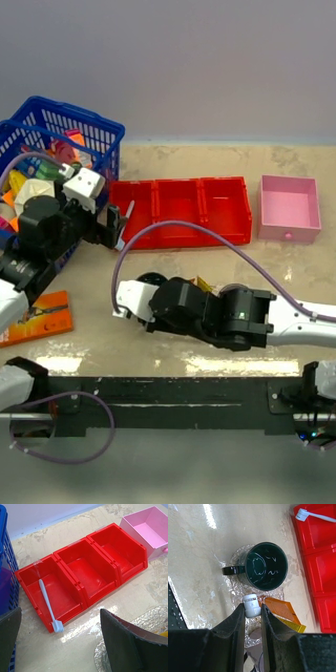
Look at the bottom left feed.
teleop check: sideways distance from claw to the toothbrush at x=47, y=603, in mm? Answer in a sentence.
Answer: The side offset from the fingertips to the toothbrush at x=47, y=603 works out to 45 mm to the left.
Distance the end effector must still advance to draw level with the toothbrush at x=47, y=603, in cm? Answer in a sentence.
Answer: The axial distance from the jaws to the toothbrush at x=47, y=603 is 13.3 cm.
